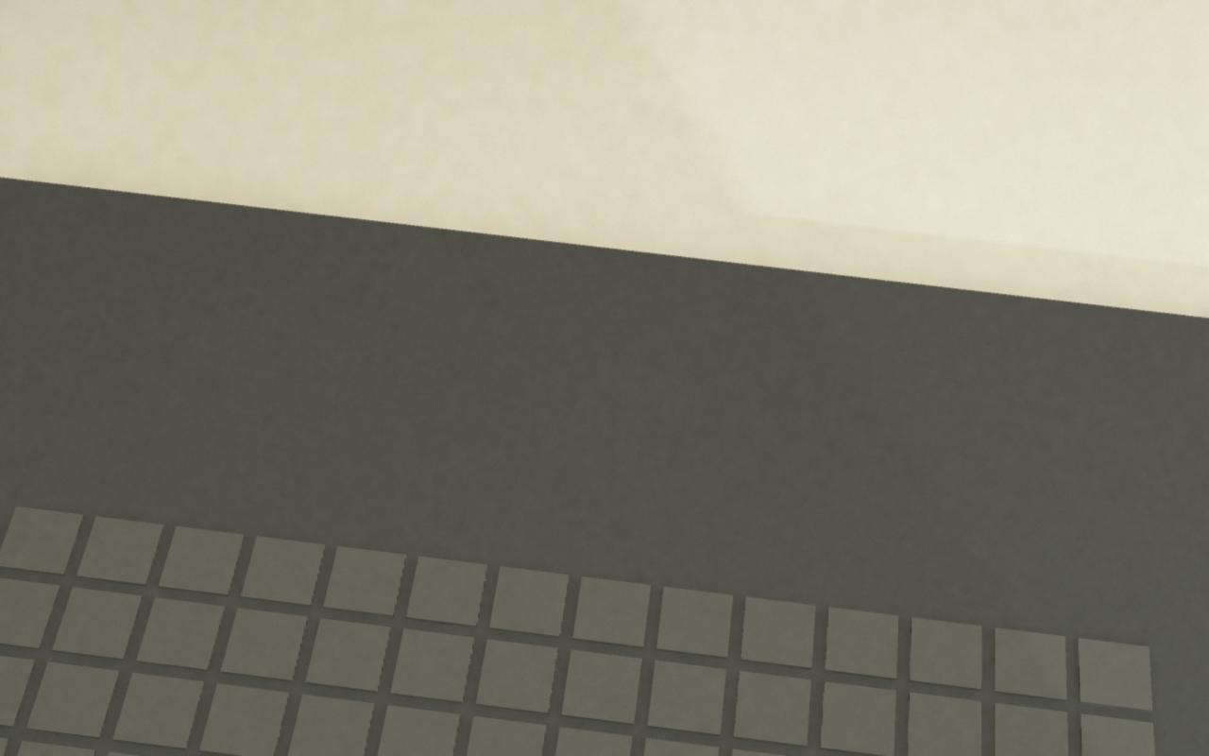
### From this vantage point, how far off is the spot at <305, 222>?
Around 19.4 inches.

### Estimate the camera's range to the spot at <699, 292>.
Around 19.0 inches.

### Camera-wise, the spot at <1052, 526> or the spot at <718, 180>, which is closer?
The spot at <1052, 526>.

### From the camera, how far is the spot at <312, 614>?
Around 16.7 inches.

